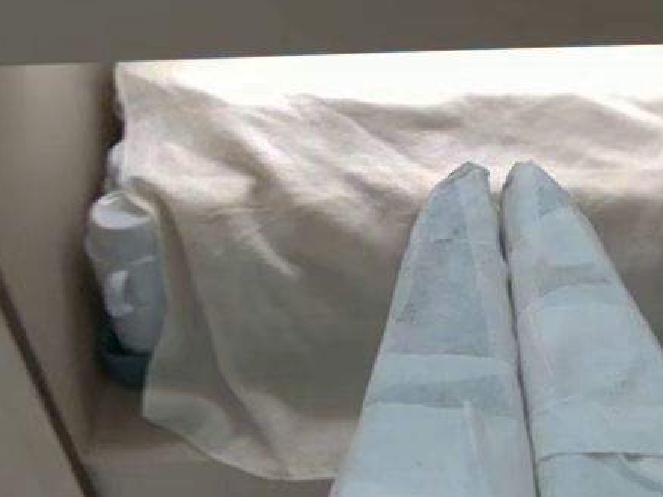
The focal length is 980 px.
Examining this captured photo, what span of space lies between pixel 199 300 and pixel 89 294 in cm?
10.1

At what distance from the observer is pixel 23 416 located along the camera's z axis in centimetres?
76.7

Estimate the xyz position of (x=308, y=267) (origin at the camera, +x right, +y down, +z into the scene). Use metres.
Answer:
(-0.017, 0.015, 0.809)

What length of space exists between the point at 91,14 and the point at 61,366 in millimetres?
343

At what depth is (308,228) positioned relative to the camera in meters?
0.801

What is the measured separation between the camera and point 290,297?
81.6cm

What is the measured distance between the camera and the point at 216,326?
826 millimetres

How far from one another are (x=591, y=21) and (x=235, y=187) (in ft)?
1.188

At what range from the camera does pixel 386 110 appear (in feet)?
2.694

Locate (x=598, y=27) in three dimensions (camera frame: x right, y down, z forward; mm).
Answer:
(150, -123, 531)

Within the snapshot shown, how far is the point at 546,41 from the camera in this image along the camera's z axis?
0.543 meters

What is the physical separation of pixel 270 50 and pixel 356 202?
10.40 inches

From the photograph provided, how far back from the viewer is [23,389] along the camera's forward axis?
2.442ft

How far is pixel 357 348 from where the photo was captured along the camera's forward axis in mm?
828

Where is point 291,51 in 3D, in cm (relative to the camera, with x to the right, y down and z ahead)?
(-2.1, -11.1, 55.2)

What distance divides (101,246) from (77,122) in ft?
0.347

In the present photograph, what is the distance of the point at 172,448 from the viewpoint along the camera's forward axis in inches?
33.23
